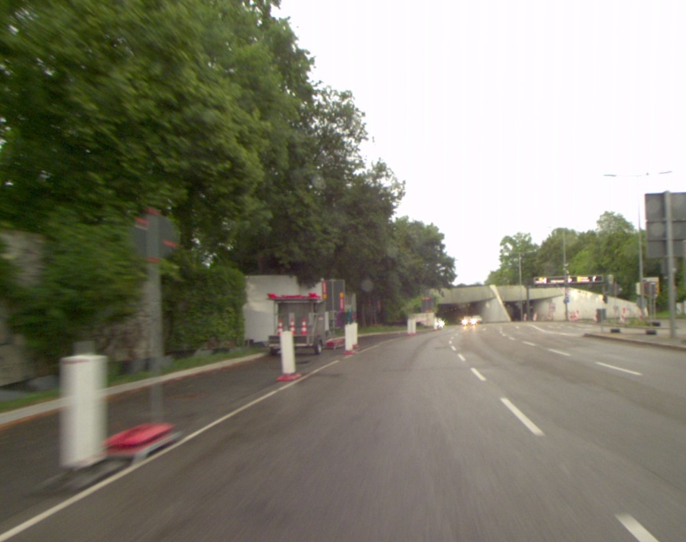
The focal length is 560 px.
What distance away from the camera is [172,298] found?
980 inches

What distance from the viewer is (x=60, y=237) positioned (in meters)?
16.4

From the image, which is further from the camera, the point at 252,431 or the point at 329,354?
the point at 329,354

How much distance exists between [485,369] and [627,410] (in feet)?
26.9

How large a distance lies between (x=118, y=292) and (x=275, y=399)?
13.3ft

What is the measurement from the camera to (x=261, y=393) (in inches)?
510

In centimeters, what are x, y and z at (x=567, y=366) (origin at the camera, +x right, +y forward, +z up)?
(692, 1607, -289)

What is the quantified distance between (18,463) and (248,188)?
13.0 metres

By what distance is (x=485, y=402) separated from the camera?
34.4 feet

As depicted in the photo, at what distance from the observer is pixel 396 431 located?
26.0 feet

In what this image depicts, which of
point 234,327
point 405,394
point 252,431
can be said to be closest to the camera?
point 252,431

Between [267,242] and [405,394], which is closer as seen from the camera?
[405,394]

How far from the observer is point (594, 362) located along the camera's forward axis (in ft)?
54.6

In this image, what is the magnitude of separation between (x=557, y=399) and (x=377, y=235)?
28207mm

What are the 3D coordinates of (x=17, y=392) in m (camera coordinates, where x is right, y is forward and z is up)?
(-6.94, 13.12, -2.71)

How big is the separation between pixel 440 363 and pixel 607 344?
9077mm

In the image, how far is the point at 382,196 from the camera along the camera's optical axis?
39.5 meters

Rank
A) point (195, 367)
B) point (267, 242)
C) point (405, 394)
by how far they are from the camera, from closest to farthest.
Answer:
point (405, 394) → point (195, 367) → point (267, 242)

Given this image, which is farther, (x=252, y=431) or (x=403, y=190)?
(x=403, y=190)

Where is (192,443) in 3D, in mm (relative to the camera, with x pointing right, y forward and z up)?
(-2020, 7999, -2424)

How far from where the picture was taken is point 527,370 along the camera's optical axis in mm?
15769

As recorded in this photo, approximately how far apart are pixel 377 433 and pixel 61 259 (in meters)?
10.4

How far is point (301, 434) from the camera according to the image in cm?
816
